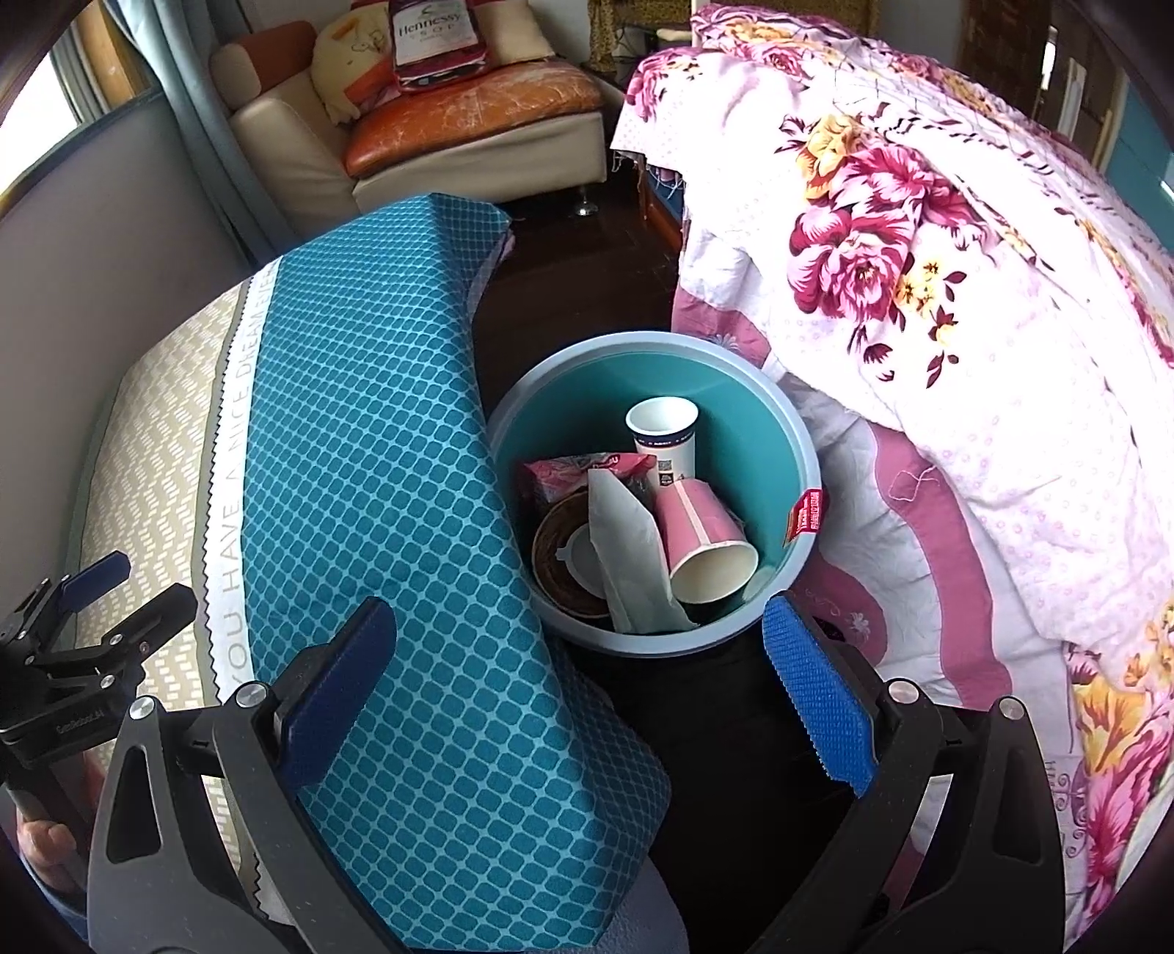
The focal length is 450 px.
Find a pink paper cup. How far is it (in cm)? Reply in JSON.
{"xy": [711, 558], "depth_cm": 33.9}
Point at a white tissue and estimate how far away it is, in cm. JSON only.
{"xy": [625, 538], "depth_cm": 34.0}
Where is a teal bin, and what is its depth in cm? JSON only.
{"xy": [756, 455], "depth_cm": 35.0}
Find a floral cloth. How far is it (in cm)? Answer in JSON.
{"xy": [915, 253], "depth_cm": 22.3}
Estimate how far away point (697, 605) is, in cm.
35.0
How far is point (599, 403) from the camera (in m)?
0.38
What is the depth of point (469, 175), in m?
0.90
